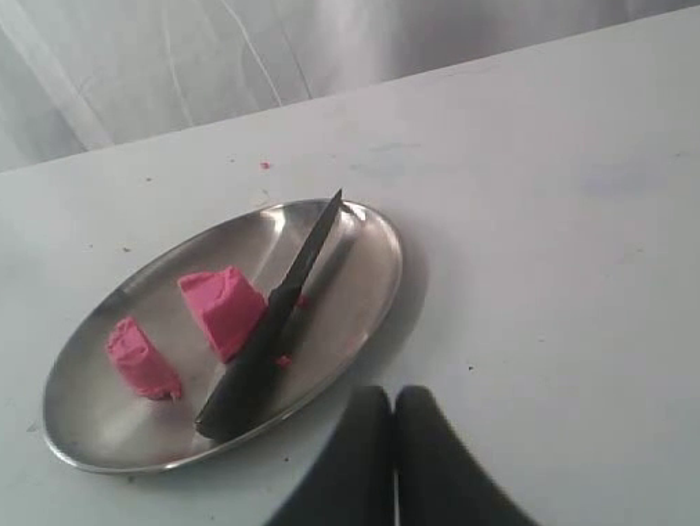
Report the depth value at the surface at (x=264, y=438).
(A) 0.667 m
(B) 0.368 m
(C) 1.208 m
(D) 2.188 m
B
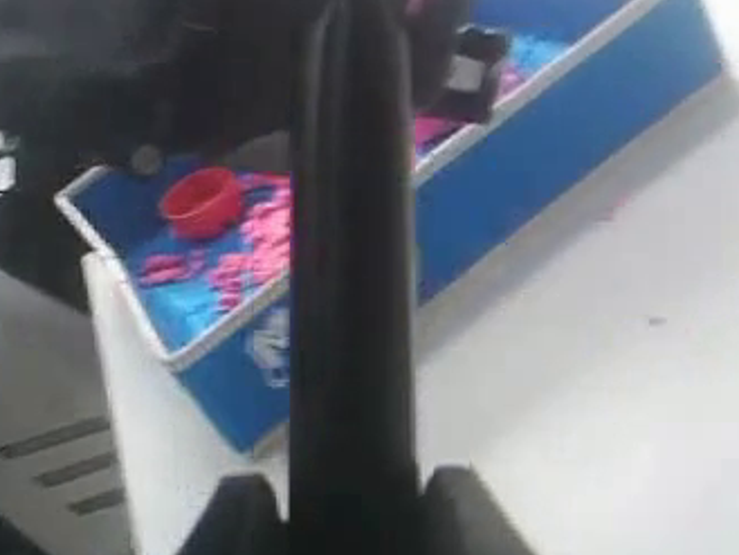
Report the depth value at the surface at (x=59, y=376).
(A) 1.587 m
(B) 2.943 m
A
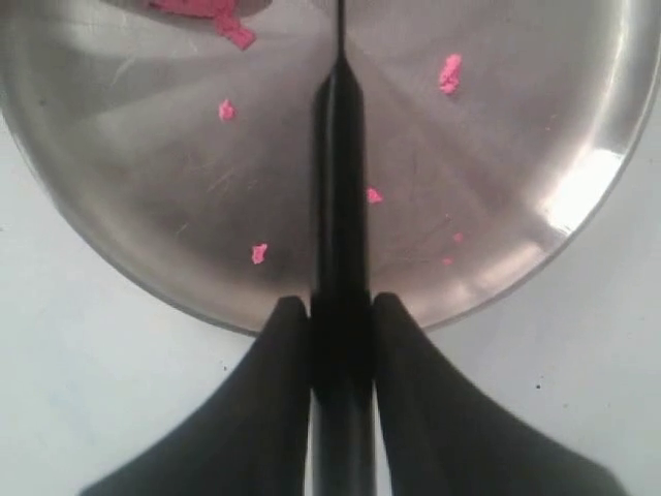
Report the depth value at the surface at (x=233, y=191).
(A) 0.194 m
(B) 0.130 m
A
